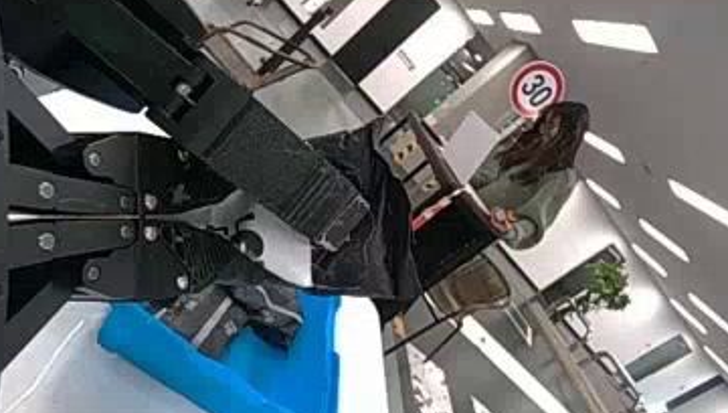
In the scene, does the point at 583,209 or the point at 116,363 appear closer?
the point at 116,363

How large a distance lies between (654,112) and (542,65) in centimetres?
133.1

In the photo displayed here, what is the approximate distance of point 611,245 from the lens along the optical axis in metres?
6.32

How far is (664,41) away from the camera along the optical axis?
10.891 feet

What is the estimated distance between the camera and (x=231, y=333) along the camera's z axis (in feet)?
1.37

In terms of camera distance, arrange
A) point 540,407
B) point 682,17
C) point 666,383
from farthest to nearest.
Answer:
1. point 666,383
2. point 540,407
3. point 682,17

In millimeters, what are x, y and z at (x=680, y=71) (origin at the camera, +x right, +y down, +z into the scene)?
(2495, -1062, 3388)

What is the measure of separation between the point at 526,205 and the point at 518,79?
2.13m

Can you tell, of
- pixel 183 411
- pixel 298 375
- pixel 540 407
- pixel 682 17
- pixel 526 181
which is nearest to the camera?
pixel 183 411

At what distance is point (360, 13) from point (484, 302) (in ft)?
16.60

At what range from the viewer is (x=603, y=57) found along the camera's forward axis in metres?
4.26

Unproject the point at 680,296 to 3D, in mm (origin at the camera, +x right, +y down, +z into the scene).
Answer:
(4476, 1274, 6034)

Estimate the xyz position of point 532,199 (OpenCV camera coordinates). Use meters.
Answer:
(0.775, -0.032, 1.994)

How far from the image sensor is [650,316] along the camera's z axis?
614.1 cm

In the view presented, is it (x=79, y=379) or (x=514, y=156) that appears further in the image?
(x=514, y=156)

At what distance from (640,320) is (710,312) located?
2.813ft

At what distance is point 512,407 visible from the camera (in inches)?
147.57

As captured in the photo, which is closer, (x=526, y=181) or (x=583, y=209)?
(x=526, y=181)

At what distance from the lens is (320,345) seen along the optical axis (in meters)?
0.51

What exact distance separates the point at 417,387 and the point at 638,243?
5.19m

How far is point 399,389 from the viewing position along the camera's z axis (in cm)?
241.8

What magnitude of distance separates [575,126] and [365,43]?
487.5cm

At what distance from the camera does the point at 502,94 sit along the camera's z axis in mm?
5798
